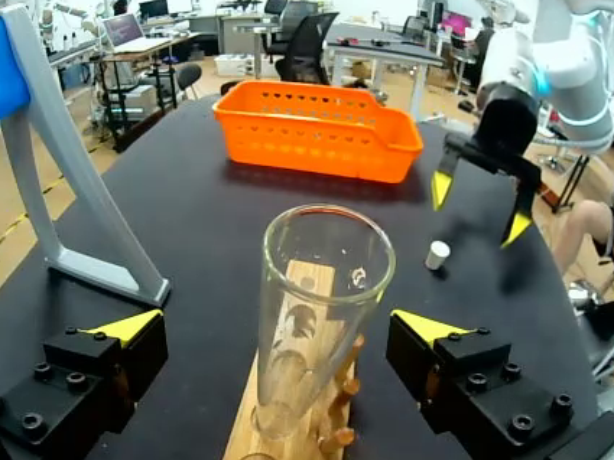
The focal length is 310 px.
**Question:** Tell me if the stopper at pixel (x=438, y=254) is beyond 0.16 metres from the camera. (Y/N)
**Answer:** Y.

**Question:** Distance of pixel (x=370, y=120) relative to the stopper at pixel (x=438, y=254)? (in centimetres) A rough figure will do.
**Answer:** 29 centimetres.

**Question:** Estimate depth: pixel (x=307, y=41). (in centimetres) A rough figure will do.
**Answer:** 121 centimetres.

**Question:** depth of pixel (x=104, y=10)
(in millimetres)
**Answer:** 1834 millimetres.

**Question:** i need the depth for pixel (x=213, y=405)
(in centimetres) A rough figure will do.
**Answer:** 20 centimetres.

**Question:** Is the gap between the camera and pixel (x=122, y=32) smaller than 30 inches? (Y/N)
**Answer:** N.

